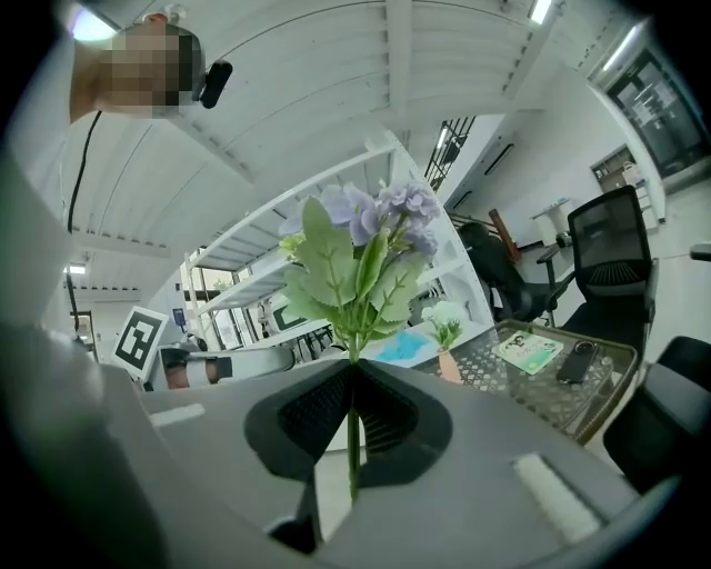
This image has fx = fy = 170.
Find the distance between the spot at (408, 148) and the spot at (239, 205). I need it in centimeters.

410

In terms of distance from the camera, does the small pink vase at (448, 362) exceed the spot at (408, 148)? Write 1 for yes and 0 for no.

0

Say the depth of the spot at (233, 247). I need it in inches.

51

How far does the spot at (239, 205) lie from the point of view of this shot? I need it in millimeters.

1820

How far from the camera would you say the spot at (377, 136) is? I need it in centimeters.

148

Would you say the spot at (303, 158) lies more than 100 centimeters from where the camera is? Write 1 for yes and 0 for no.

1

